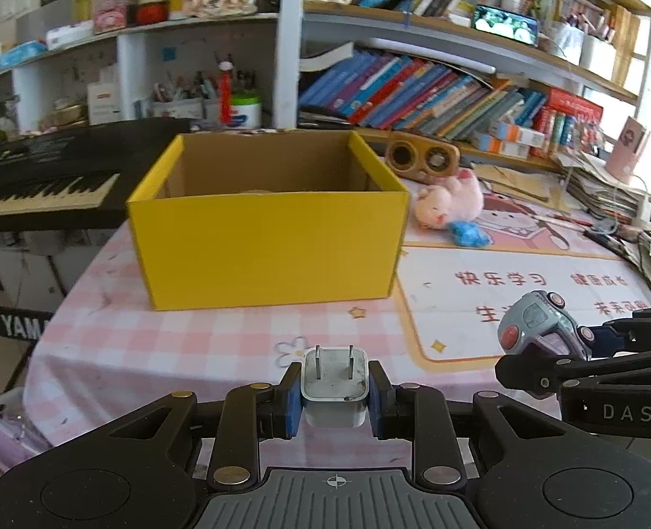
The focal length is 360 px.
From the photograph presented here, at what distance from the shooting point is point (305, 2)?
0.589 m

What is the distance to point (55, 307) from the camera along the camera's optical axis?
3.418ft

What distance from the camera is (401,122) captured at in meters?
0.809

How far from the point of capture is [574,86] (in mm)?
875

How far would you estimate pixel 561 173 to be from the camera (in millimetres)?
783

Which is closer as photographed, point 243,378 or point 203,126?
point 243,378

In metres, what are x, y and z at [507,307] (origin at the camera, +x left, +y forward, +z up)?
(-0.206, 0.368, -0.047)

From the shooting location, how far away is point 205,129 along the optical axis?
2.619 feet

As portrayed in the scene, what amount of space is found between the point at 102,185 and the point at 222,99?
1.053ft

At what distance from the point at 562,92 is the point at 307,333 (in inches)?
38.08

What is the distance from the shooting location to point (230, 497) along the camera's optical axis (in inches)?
2.04

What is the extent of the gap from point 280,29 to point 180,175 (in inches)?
15.91

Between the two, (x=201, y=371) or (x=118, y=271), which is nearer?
(x=201, y=371)

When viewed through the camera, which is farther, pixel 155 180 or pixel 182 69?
pixel 182 69

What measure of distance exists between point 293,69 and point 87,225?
1.622ft

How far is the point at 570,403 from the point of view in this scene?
10.8 centimetres

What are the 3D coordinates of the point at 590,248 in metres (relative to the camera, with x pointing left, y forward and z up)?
(-0.474, 0.517, 0.035)

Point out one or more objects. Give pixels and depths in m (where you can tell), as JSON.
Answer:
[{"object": "keyboard piano", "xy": [34, 182]}, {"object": "white plug charger", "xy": [336, 387], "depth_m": 0.124}, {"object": "truck", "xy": [542, 329], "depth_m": 0.167}, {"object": "pink checked table", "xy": [183, 336], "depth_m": 0.301}, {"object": "open yellow cardboard box", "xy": [268, 245], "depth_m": 0.304}]
